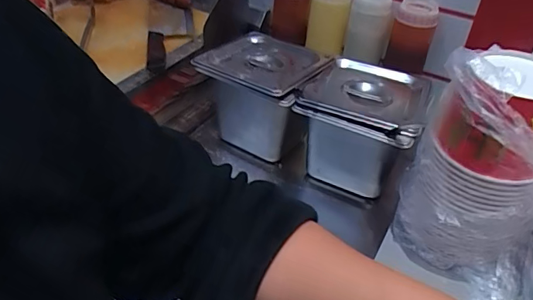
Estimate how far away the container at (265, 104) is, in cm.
78.1
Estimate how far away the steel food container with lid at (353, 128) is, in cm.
72.3
